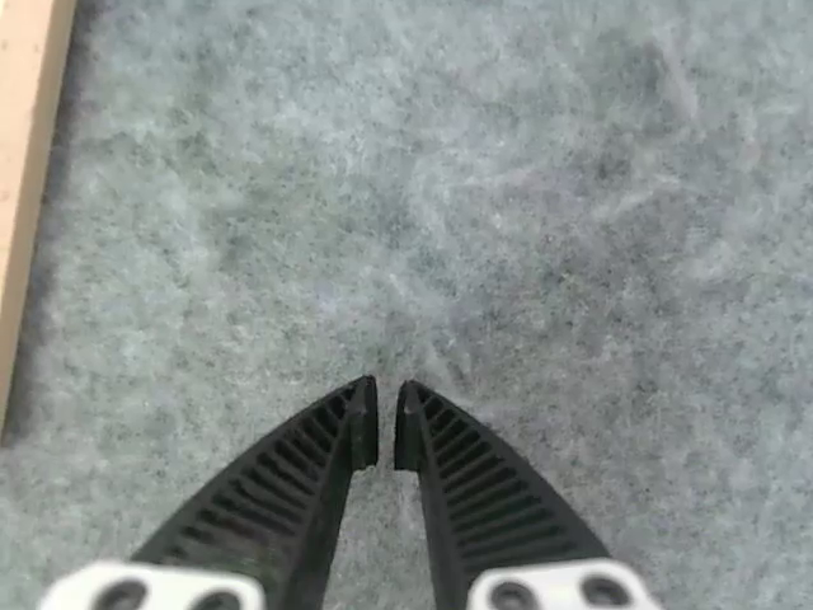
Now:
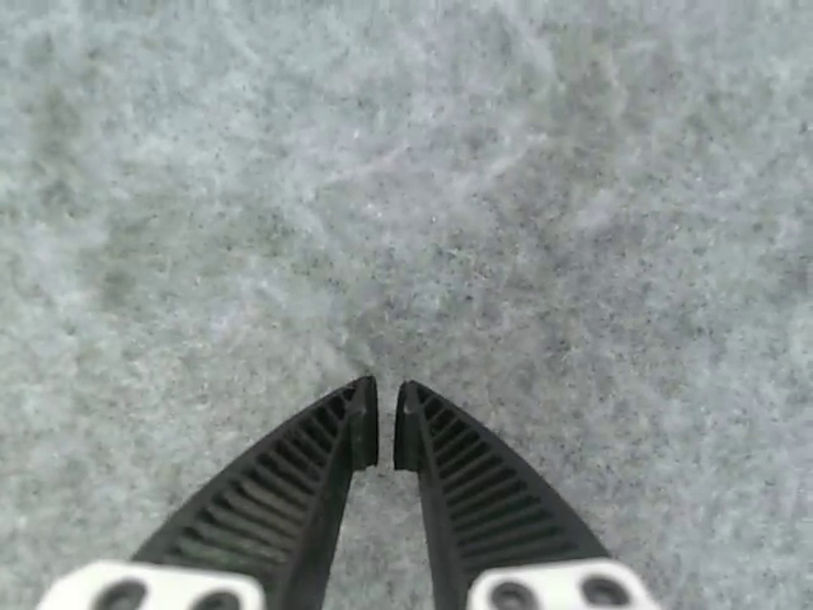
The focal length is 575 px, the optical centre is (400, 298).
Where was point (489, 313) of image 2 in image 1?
[587, 342]
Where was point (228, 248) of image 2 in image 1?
[348, 231]
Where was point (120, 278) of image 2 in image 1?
[238, 242]
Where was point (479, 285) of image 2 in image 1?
[581, 313]
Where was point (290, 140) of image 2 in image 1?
[428, 135]
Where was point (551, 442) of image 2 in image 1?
[622, 479]
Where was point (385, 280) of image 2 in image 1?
[493, 291]
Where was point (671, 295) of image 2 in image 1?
[761, 357]
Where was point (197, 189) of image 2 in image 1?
[328, 167]
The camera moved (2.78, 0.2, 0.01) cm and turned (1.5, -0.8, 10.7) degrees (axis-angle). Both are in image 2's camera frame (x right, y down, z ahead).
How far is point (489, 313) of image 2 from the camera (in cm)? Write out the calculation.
Same point in image 1: (587, 342)
Lens distortion: small
Corrected for the turn = (587, 342) rotated by (-1.5, 0.8, -10.7) degrees = (603, 321)
Parallax in x = 603 - 489 = 114 px
Pixels from centre = 603 - 400 = 203 px
Depth = (focal length · move right - pixels from centre · move ahead) / parallax = (575 · 2.78 - 203 · 0.01) / 114 = (1598.5 - 2.03) / 114 = 1596.47 / 114 = 14.0 cm
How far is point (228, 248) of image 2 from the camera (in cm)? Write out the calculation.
Same point in image 1: (348, 231)
Lens distortion: small
Corrected for the turn = (348, 231) rotated by (-1.5, 0.8, -10.7) degrees = (346, 256)
Parallax in x = 346 - 228 = 118 px
Pixels from centre = 346 - 400 = -54 px
Depth = (focal length · move right - pixels from centre · move ahead) / parallax = (575 · 2.78 - (-54) · 0.01) / 118 = (1598.5 - (-0.54)) / 118 = 1599.04 / 118 = 13.6 cm
